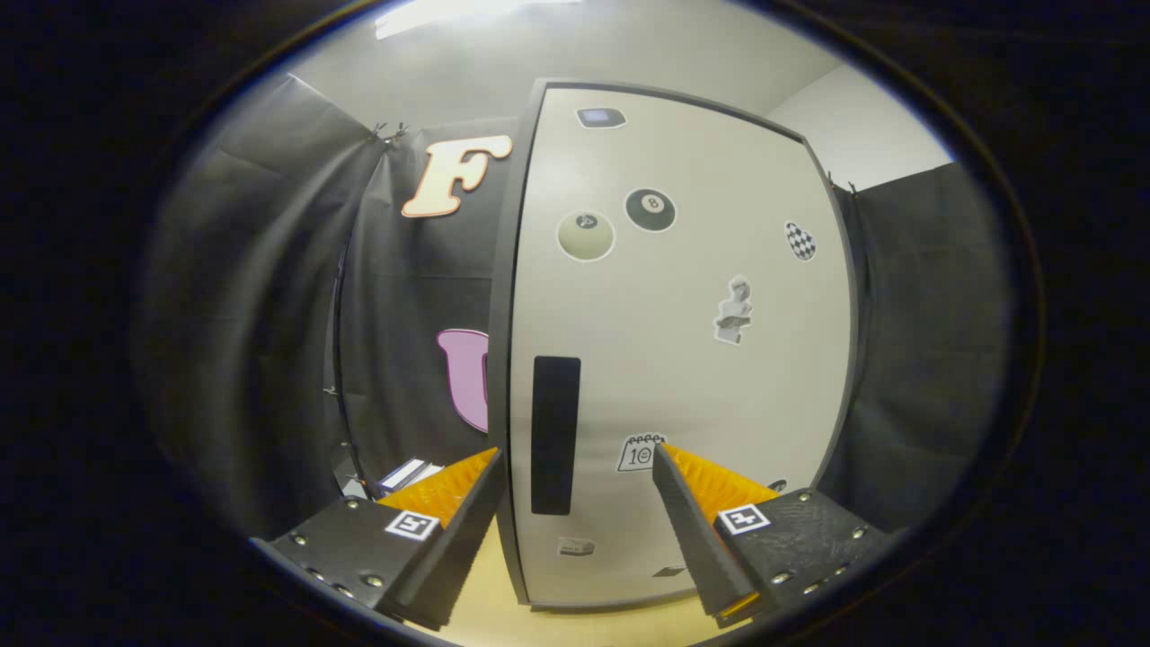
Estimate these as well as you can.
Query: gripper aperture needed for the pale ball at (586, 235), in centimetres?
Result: 4.4 centimetres.
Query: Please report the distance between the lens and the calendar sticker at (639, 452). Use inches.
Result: 8.6 inches.
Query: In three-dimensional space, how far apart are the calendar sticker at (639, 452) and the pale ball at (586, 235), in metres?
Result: 0.203 metres.
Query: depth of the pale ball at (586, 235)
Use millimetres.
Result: 218 millimetres.
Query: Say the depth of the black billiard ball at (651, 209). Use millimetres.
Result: 224 millimetres.
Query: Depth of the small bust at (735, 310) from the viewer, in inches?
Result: 9.1 inches.
